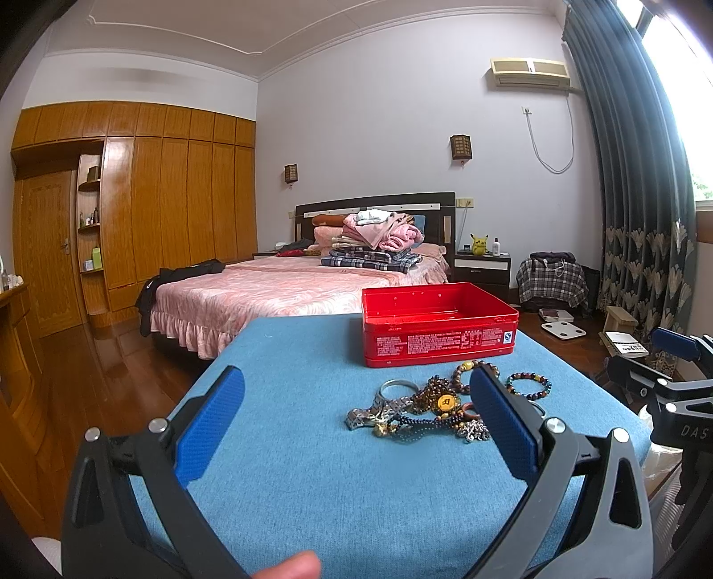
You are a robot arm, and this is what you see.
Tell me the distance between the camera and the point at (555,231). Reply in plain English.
The point at (555,231) appears at a camera distance of 2.01 m.

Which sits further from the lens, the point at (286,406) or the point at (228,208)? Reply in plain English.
Between the point at (228,208) and the point at (286,406), the one lying at greater depth is the point at (228,208).

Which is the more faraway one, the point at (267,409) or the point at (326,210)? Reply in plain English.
Of the point at (267,409) and the point at (326,210), the camera is farther from the point at (326,210).

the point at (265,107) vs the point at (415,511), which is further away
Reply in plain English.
Of the point at (265,107) and the point at (415,511), the more distant from the viewpoint is the point at (265,107).

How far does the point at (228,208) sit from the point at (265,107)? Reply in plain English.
The point at (265,107) and the point at (228,208) are 1.71 m apart.

